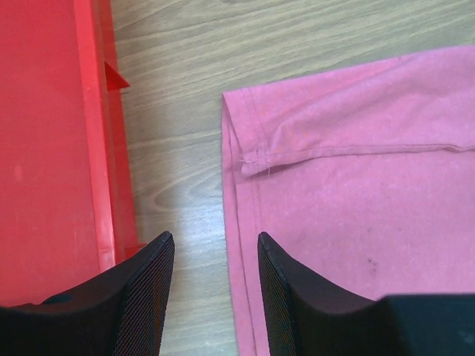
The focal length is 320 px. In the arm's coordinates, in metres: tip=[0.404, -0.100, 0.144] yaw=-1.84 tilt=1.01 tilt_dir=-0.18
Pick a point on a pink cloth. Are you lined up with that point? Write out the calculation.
Pink cloth: pixel (357, 163)
Where the gripper would land if lowered vertically: (240, 239)
Error right in the picture ~ 0.095 m
Error up in the picture ~ 0.061 m
Picture right, in the arm's axes = (cos(yaw), sin(yaw)) = (cos(-1.84), sin(-1.84)) = (-0.266, -0.964)
Picture up, in the arm's axes = (-sin(yaw), cos(yaw)) = (0.964, -0.266)
Move = error right * picture right + error up * picture up = 0.095 * (-0.266, -0.964) + 0.061 * (0.964, -0.266) = (0.034, -0.108) m
Goal = tip + move = (0.404, -0.100) + (0.034, -0.108) = (0.438, -0.208) m
Length of the move = sqrt(0.034**2 + (-0.108)**2) = 0.113 m
Lined up (within 0.02 m)? 0.113 >= 0.02, so no
